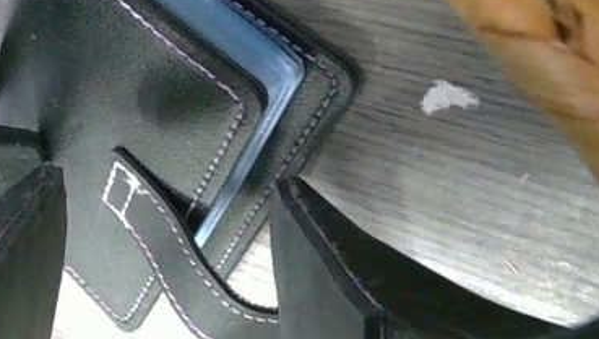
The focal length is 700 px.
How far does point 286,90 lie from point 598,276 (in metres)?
0.066

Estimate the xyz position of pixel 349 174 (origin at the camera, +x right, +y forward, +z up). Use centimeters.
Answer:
(1.0, 15.5, -0.1)

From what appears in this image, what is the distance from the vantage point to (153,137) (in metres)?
0.152

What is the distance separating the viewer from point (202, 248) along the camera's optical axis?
16.3 cm

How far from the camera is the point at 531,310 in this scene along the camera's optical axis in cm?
15.2

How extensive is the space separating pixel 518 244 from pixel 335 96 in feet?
0.148

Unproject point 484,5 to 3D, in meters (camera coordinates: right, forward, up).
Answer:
(0.014, 0.055, 0.012)

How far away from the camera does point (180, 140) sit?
0.488ft

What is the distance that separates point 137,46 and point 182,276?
0.059 m

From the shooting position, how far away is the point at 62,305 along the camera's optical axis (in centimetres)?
25.9

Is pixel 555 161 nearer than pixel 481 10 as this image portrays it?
No

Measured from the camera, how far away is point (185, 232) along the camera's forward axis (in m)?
0.161

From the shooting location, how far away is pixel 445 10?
0.409 ft

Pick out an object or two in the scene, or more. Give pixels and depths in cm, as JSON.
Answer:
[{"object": "card holder", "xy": [114, 42], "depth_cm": 14.5}]

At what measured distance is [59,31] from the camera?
0.497 ft

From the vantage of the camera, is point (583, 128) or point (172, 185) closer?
point (583, 128)

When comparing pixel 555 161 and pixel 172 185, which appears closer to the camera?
pixel 555 161

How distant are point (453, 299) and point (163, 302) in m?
0.150
